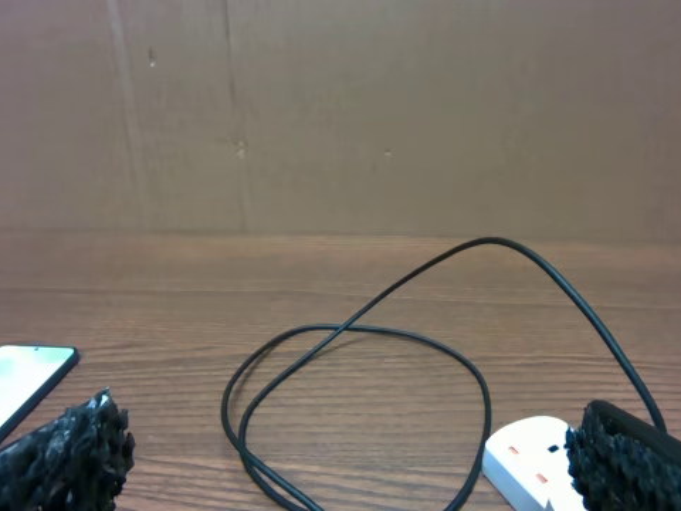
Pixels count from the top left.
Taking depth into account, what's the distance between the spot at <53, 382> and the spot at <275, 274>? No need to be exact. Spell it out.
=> twenty-four centimetres
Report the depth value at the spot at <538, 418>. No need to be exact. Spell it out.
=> thirty centimetres
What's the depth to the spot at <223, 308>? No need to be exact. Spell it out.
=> forty-eight centimetres
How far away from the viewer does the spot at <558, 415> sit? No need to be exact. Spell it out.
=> thirty-three centimetres
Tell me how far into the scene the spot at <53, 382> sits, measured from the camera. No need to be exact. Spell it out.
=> thirty-seven centimetres
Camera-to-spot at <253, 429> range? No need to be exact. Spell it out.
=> thirty-three centimetres
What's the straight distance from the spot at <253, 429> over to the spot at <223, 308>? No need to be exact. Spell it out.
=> seventeen centimetres
